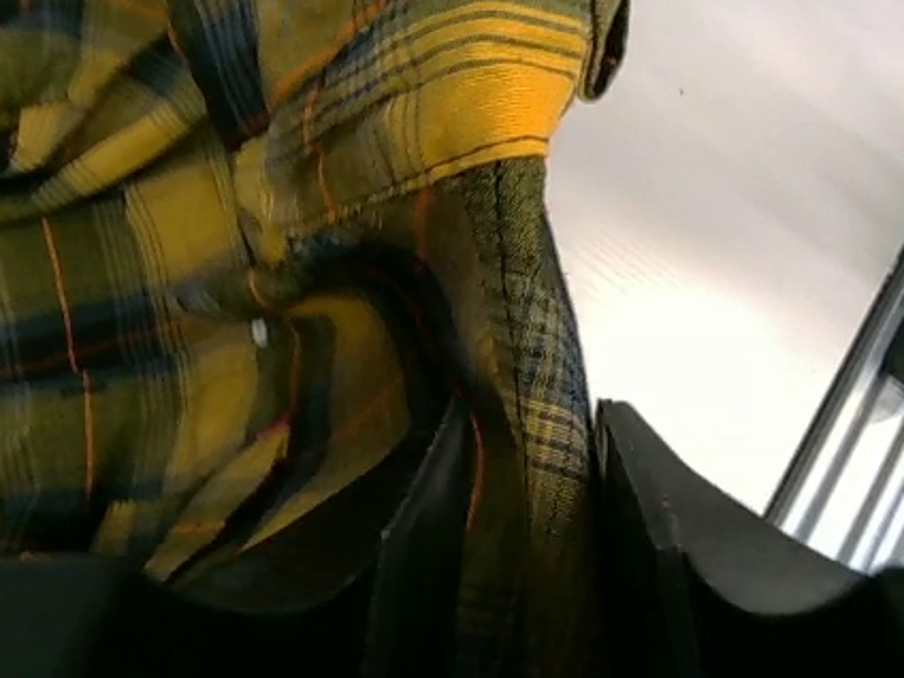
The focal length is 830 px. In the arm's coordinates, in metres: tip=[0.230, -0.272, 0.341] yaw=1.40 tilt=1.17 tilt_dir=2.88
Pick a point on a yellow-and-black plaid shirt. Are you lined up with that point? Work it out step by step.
Yellow-and-black plaid shirt: at (128, 165)
Where the gripper would land if lowered vertically: (536, 420)
Gap right in the picture ≈ -0.149 m
Gap up in the picture ≈ 0.157 m
Picture right, in the arm's axes = (cos(yaw), sin(yaw)) = (cos(1.40), sin(1.40)) = (0.170, 0.985)
Picture up, in the arm's axes = (-sin(yaw), cos(yaw)) = (-0.985, 0.170)
Move = gap right × picture right + gap up × picture up = -0.149 × (0.170, 0.985) + 0.157 × (-0.985, 0.170) = (-0.180, -0.120) m
New position = tip + move = (0.230, -0.272) + (-0.180, -0.120) = (0.050, -0.392) m
Distance to move = √((-0.180)² + (-0.120)²) = 0.216 m
Lined up (within 0.02 m)? 0.216 ≥ 0.02, so no
